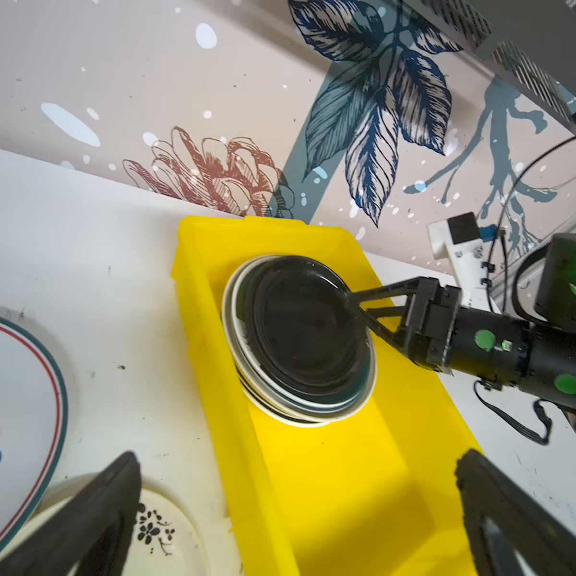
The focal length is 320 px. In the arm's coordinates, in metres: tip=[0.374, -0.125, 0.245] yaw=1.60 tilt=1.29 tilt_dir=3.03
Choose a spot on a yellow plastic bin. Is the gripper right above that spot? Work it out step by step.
Yellow plastic bin: at (342, 495)
Spot straight below the gripper: (150, 570)
Gap right in the image ~ 0.170 m
Gap up in the image ~ 0.062 m
Image right, in the arm's axes = (cos(yaw), sin(yaw)) = (cos(1.60), sin(1.60)) = (-0.029, 1.000)
Image up, in the arm's axes = (-sin(yaw), cos(yaw)) = (-1.000, -0.029)
Move = gap right * image right + gap up * image up = 0.170 * (-0.029, 1.000) + 0.062 * (-1.000, -0.029) = (-0.067, 0.168) m
Target = tip + move = (0.374, -0.125) + (-0.067, 0.168) = (0.307, 0.043) m
Length of the move = sqrt((-0.067)**2 + 0.168**2) = 0.181 m
Lined up (within 0.02 m)? 0.181 >= 0.02, so no
